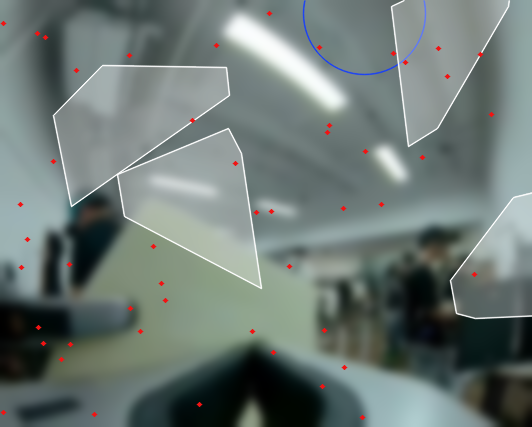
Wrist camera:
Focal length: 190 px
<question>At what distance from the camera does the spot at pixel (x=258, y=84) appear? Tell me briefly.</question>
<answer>Depth: 2.24 m.</answer>
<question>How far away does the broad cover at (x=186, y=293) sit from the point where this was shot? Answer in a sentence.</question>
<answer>I'd estimate 0.15 m.</answer>
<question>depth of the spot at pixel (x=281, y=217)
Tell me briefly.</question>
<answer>About 6.40 m from the camera.</answer>
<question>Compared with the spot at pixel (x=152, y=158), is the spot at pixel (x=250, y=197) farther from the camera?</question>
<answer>Yes.</answer>
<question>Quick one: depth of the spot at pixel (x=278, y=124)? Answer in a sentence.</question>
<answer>I'd estimate 2.90 m.</answer>
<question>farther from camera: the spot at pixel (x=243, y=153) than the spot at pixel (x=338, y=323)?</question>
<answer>Yes.</answer>
